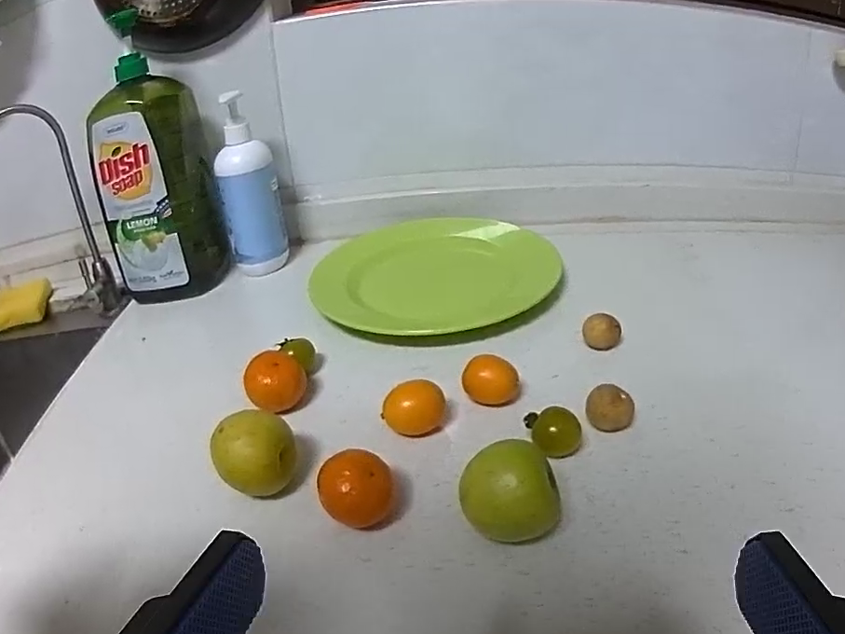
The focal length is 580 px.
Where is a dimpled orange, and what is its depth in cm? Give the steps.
Location: (355, 488)
Endpoints: (344, 451), (370, 529)
Apparent size = sqrt((370 - 344)^2 + (529 - 451)^2) = 82 px
Real size: about 4.2 cm
Depth = focal length * real size / apparent size = 580 * 4.2 / 82 = 29.7 cm
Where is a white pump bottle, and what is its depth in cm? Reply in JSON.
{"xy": [251, 199], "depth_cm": 50.0}
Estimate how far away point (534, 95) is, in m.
0.555
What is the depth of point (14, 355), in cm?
52.7
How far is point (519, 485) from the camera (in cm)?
26.1
